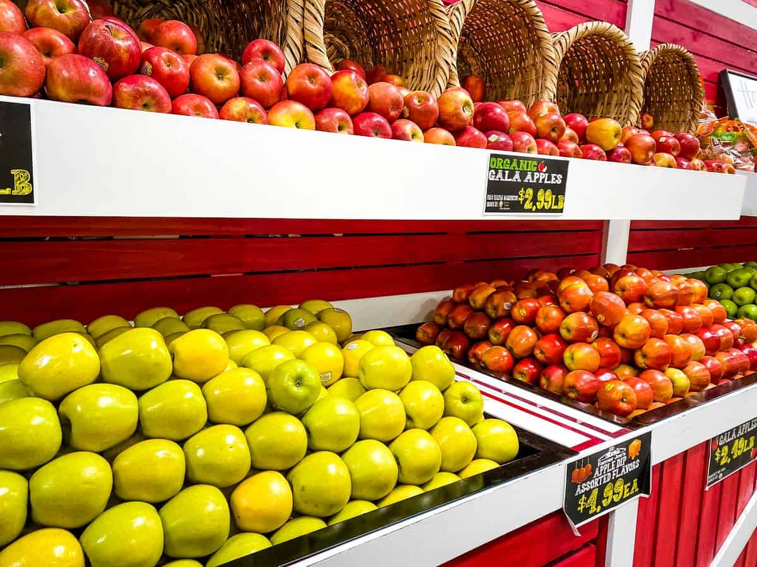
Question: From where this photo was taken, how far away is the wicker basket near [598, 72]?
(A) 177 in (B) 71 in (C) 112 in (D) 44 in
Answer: B

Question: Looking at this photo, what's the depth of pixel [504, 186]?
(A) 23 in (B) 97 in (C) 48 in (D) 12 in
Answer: C

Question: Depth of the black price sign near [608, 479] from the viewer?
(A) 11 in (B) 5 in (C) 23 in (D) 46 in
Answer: D

